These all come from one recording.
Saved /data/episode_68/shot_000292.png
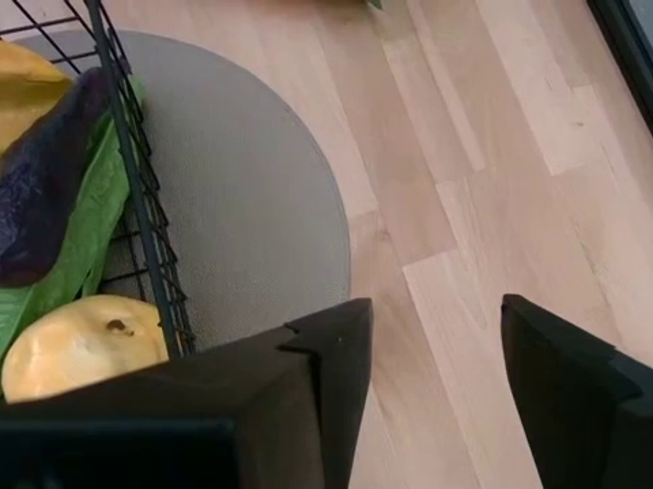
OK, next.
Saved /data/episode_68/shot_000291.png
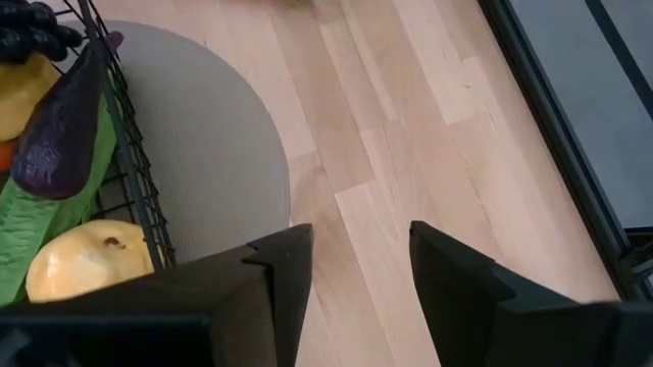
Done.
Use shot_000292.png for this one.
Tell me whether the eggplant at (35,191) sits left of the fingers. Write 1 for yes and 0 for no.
1
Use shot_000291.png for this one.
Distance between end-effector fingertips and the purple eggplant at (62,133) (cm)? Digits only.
20.4
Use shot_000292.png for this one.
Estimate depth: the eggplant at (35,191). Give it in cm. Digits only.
20.3
